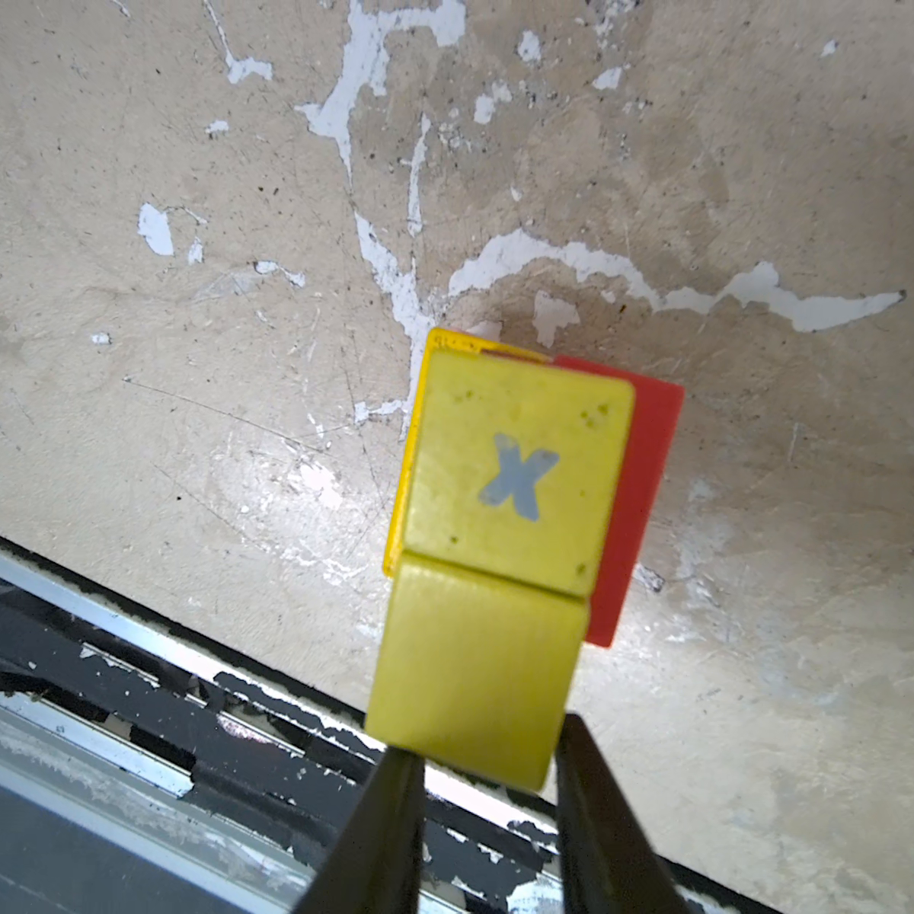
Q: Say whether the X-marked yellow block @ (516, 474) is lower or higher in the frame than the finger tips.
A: Higher
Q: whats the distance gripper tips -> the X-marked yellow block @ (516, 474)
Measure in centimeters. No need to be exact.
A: About 5 cm
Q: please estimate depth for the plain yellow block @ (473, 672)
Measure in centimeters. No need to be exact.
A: About 8 cm
